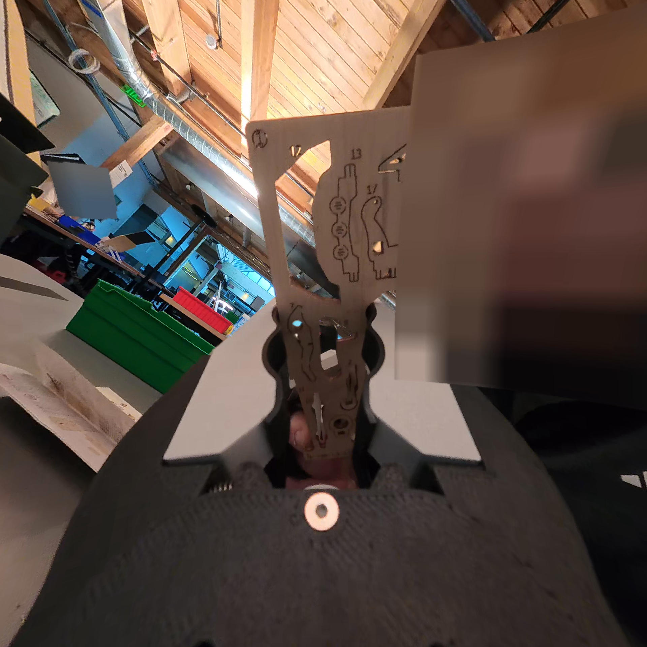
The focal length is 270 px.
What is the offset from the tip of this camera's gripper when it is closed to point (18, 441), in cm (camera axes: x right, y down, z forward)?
(-23.9, 10.8, 6.1)

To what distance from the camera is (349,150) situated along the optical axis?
3.63 inches

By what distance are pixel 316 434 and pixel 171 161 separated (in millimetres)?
5467

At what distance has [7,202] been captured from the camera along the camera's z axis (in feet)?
0.640

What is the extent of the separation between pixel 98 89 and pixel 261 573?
21.737ft

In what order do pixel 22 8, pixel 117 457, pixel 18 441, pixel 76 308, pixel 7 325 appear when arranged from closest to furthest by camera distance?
pixel 117 457
pixel 18 441
pixel 7 325
pixel 76 308
pixel 22 8

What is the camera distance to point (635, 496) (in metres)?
0.191

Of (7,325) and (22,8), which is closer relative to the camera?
(7,325)

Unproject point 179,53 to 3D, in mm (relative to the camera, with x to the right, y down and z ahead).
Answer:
(-1836, -3450, 3467)

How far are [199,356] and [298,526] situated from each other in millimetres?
498

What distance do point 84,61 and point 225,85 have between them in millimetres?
2138

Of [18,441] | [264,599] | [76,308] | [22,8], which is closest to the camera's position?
[264,599]

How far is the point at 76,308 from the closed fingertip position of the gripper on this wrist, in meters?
0.756

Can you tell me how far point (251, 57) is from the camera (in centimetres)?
264.0

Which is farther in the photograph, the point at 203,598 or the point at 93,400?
the point at 93,400

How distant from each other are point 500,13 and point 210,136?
11.462 feet

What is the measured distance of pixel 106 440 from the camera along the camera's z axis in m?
0.251

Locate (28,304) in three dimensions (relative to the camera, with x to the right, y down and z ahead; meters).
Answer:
(-0.513, -0.033, 0.472)

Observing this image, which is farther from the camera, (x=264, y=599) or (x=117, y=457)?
(x=117, y=457)

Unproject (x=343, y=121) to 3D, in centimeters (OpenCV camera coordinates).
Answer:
(0.7, -6.6, 8.9)

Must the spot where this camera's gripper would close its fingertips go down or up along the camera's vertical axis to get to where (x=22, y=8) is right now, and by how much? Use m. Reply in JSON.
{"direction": "up", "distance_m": 4.842}

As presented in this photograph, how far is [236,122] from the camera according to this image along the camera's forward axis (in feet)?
13.020

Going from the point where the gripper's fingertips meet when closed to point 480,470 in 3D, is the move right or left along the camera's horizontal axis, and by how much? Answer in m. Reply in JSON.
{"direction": "right", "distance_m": 0.034}

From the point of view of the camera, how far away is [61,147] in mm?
4702

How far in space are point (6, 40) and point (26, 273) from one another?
578mm

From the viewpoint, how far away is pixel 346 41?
7.805 feet

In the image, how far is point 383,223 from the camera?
0.103 m
